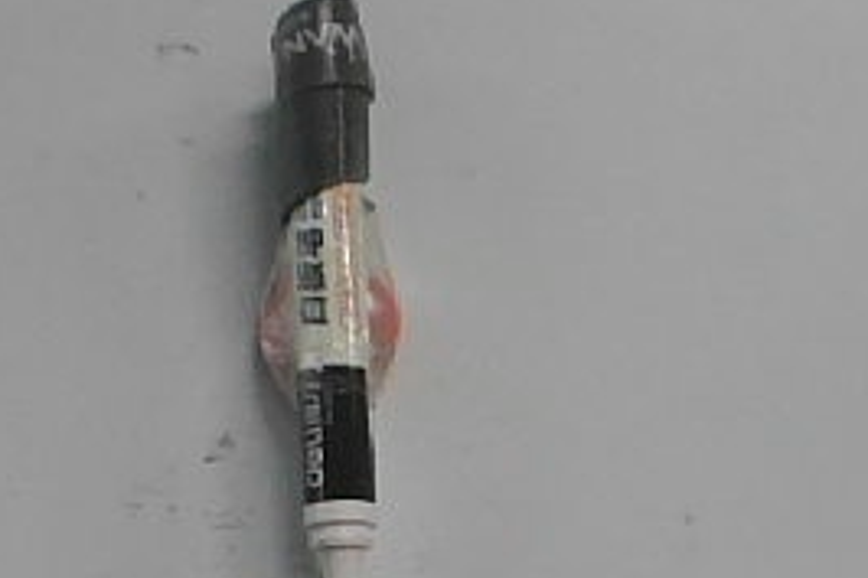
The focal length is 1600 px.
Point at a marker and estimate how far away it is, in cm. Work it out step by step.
Location: (331, 337)
Endpoints: (259, 328), (399, 328)
Apparent size = 399 − 259 = 140 px
Actual size ≈ 2.9 cm
Distance = focal length × actual size ÷ apparent size = 1600 × 2.9 ÷ 140 = 33.1 cm
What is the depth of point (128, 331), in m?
0.35
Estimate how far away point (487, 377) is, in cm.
35.0
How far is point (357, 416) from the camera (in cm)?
32.1
